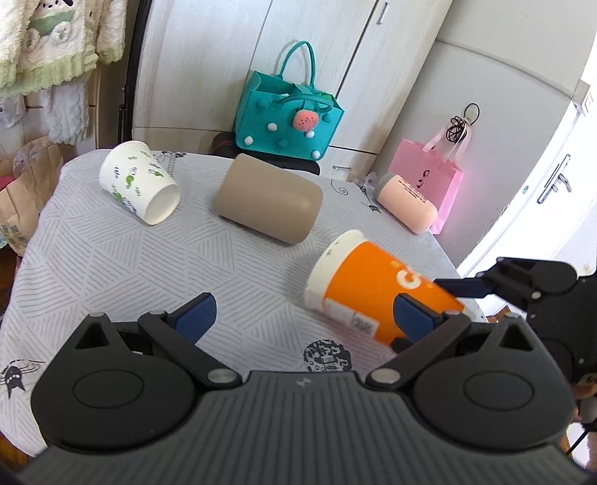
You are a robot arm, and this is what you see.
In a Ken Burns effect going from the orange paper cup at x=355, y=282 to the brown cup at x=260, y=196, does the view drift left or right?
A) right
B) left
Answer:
B) left
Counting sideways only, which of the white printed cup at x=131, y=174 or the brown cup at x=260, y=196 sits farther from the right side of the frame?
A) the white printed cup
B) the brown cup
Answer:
A) the white printed cup
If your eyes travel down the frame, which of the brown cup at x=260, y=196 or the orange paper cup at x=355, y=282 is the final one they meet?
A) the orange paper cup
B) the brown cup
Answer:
A) the orange paper cup
